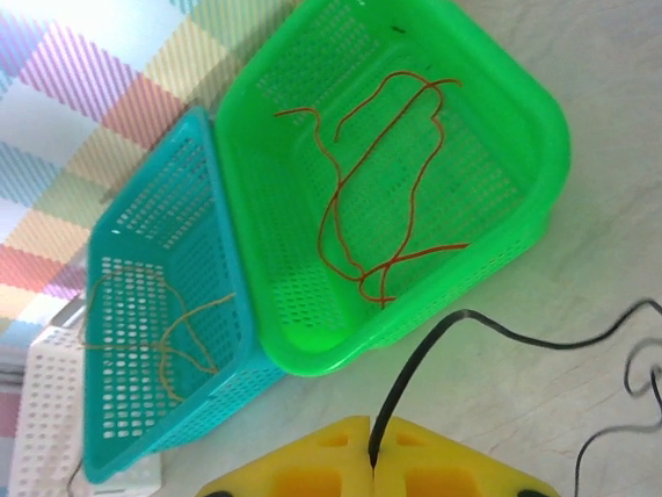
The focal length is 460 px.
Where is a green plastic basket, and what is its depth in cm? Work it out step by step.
Location: (490, 187)
Endpoints: (239, 246), (509, 58)
Size in the image = sqrt((509 - 239)^2 + (246 - 58)^2) = 329 px
True size ≈ 25.9 cm
Distance from the camera = focal length * true size / size in the image = 460 * 25.9 / 329 = 36.2 cm
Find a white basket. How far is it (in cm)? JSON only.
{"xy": [50, 404], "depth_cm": 65.5}
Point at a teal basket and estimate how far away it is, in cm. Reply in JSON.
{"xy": [166, 230], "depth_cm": 64.2}
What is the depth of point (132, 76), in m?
0.52
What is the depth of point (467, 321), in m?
0.36
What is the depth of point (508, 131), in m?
0.34
